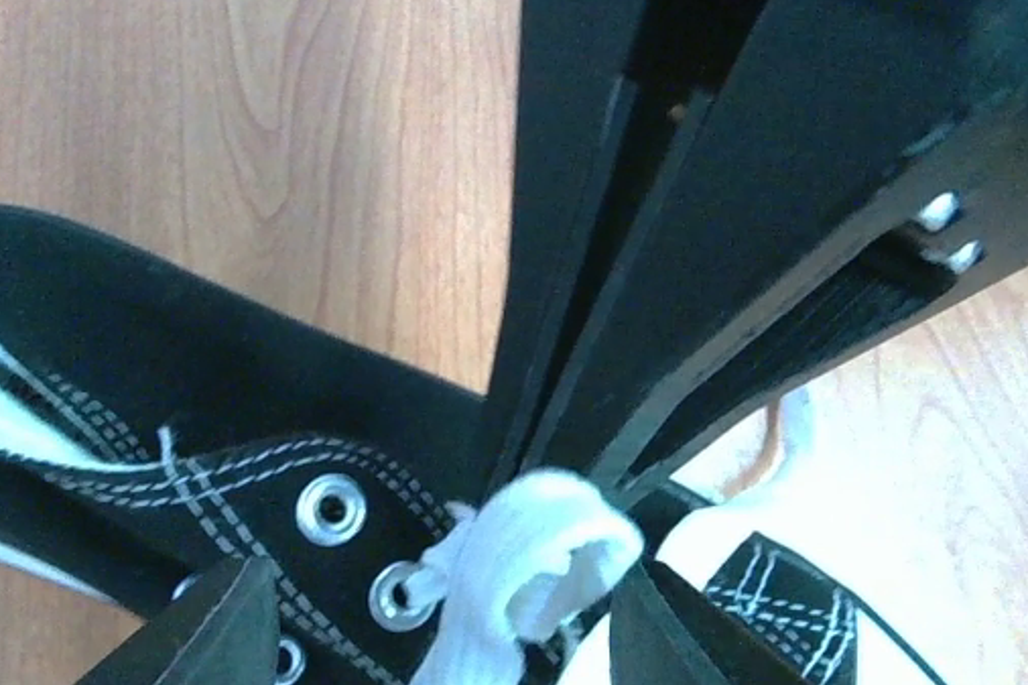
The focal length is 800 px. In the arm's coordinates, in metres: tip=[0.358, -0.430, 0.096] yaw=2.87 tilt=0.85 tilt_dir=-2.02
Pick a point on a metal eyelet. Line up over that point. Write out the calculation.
Metal eyelet: pixel (332, 503)
Going straight down, the gripper lands at: (445, 609)
Offset right in the picture ≈ -0.012 m
Offset up in the picture ≈ 0.016 m
Picture right, in the arm's axes = (cos(yaw), sin(yaw)) = (cos(2.87), sin(2.87)) = (-0.963, 0.268)
Picture up, in the arm's axes = (-sin(yaw), cos(yaw)) = (-0.268, -0.963)
Move = offset right * picture right + offset up * picture up = -0.012 * (-0.963, 0.268) + 0.016 * (-0.268, -0.963) = (0.007, -0.019) m
New position = tip + move = (0.358, -0.430) + (0.007, -0.019) = (0.365, -0.449) m
Length of the move = sqrt(0.007^2 + (-0.019)^2) = 0.02025 m
Already lined up (within 0.02 m)? 0.02025 >= 0.02, so no
